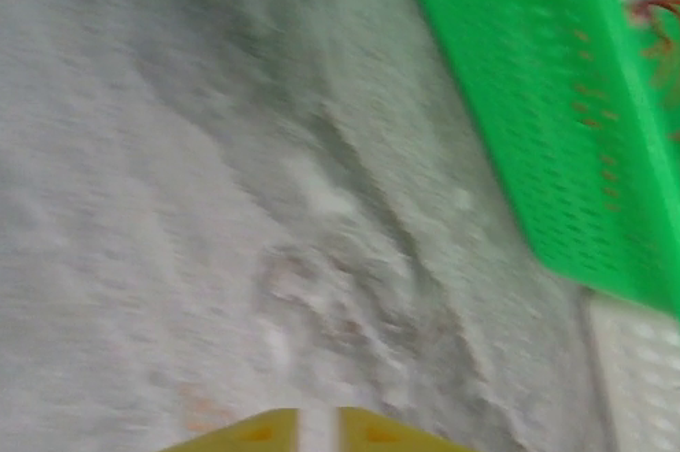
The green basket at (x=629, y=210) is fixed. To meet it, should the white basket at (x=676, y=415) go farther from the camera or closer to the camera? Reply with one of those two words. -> closer
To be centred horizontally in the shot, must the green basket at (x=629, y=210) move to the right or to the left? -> left
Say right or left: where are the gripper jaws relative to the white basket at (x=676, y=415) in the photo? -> left
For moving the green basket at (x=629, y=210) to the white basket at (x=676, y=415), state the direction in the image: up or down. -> down
